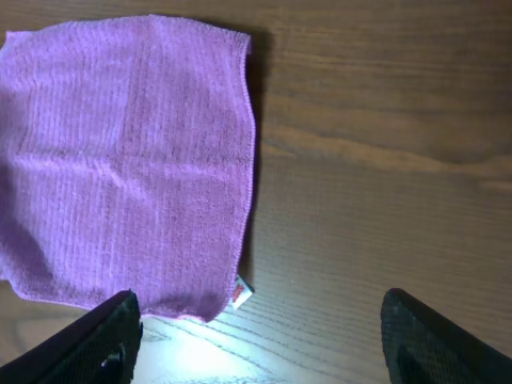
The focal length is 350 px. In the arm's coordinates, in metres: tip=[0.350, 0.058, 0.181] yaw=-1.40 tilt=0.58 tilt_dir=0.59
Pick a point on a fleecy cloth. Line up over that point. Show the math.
Fleecy cloth: pixel (111, 208)
Where the gripper would land: (318, 257)
Offset right in the image ≈ -0.196 m
Offset up in the image ≈ 0.041 m
Image right, in the arm's axes = (cos(yaw), sin(yaw)) = (cos(-1.40), sin(-1.40)) = (0.170, -0.985)
Image up, in the arm's axes = (-sin(yaw), cos(yaw)) = (0.985, 0.170)
Move = offset right * image right + offset up * image up = -0.196 * (0.170, -0.985) + 0.041 * (0.985, 0.170) = (0.007, 0.200) m
Target = tip + move = (0.350, 0.058) + (0.007, 0.200) = (0.357, 0.258) m
Length of the move = sqrt(0.007^2 + 0.200^2) = 0.200 m
Already lined up (within 0.02 m)? 0.200 >= 0.02, so no
